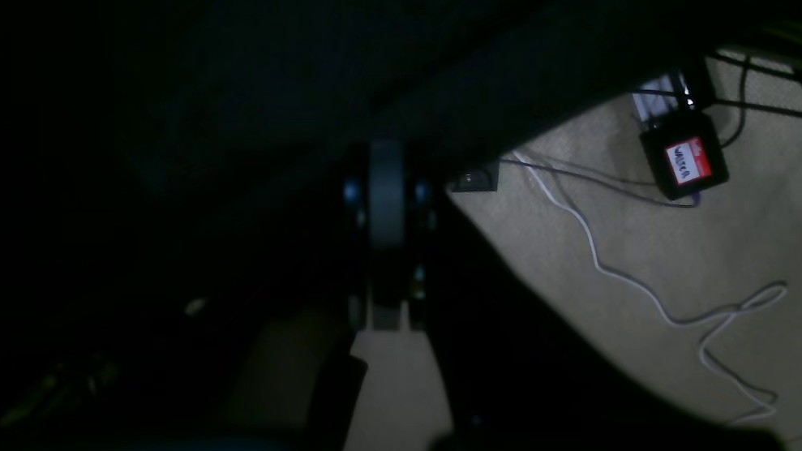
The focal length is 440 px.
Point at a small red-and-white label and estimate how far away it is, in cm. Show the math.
Pixel: (688, 162)
Opposite edges: (681, 142), (695, 179)
Size in pixels = √((695 - 681)² + (179 - 142)²) = 40 px
Real size ≈ 6.8 cm
Distance = focal length × real size / size in pixels = 440 × 6.8 / 40 = 74.8 cm
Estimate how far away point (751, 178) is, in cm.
75.9
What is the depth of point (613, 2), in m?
0.10
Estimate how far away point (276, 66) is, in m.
0.12
